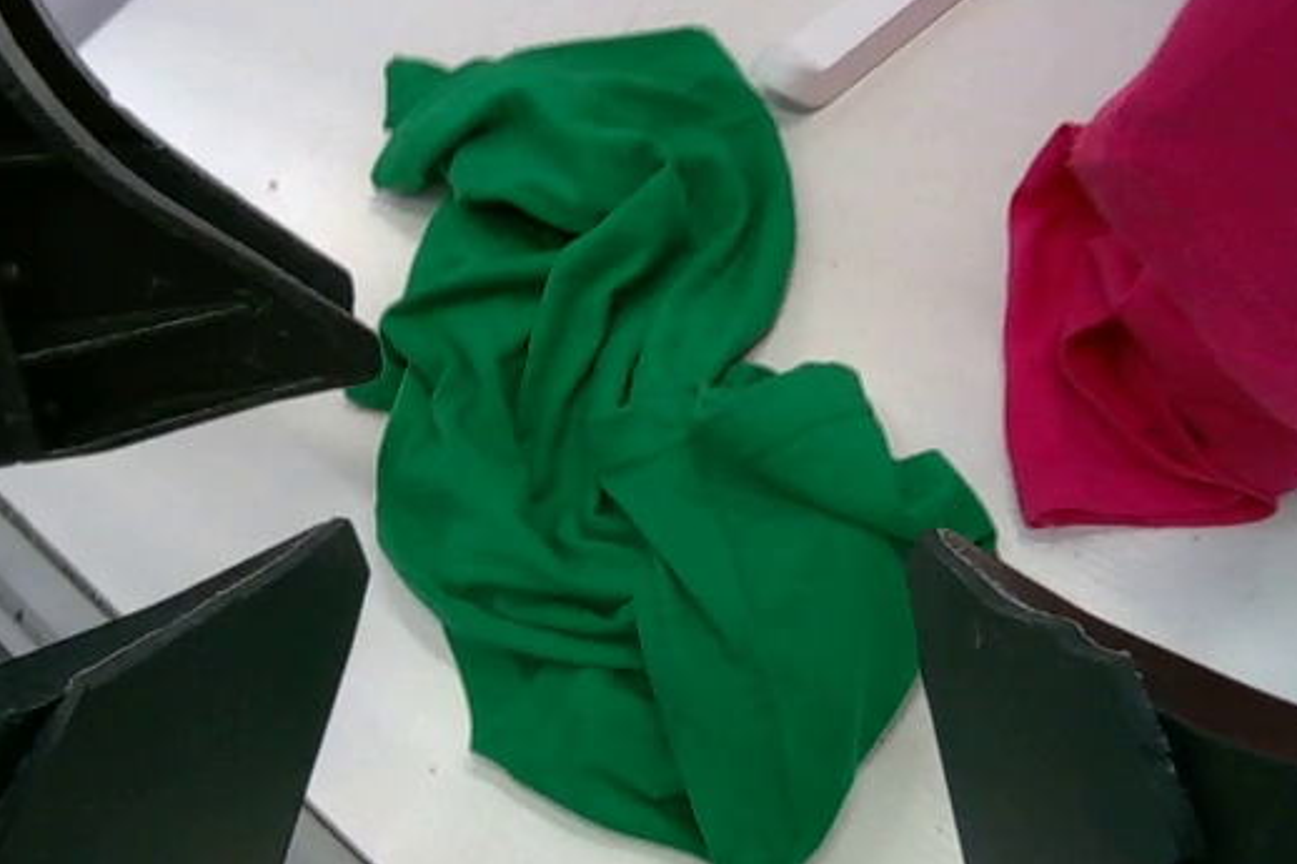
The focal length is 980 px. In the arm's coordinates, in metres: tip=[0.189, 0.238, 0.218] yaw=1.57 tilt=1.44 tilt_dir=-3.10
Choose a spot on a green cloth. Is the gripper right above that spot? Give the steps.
Green cloth: at (654, 534)
Going straight down, the gripper lands at: (806, 792)
Gap right in the picture ≈ -0.043 m
Gap up in the picture ≈ 0.080 m
Picture right, in the arm's axes = (cos(yaw), sin(yaw)) = (cos(1.57), sin(1.57)) = (0.001, 1.000)
Picture up, in the arm's axes = (-sin(yaw), cos(yaw)) = (-1.000, 0.001)
Move = gap right * picture right + gap up * picture up = -0.043 * (0.001, 1.000) + 0.080 * (-1.000, 0.001) = (-0.080, -0.043) m
Goal = tip + move = (0.189, 0.238) + (-0.080, -0.043) = (0.109, 0.195) m
Length of the move = sqrt((-0.080)^2 + (-0.043)^2) = 0.091 m
Lined up (within 0.02 m)? 0.091 >= 0.02, so no
